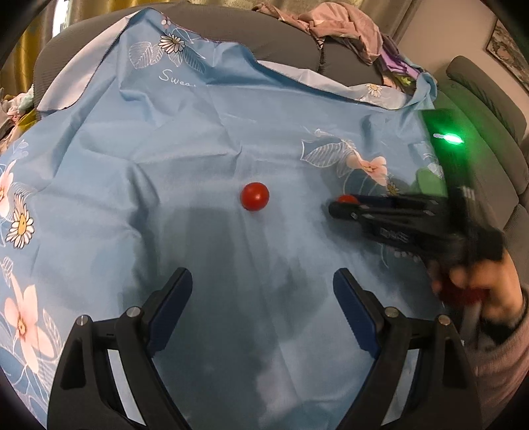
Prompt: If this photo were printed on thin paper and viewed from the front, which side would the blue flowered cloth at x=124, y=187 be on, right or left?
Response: left

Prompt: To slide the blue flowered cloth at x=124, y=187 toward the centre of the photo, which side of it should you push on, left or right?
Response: left

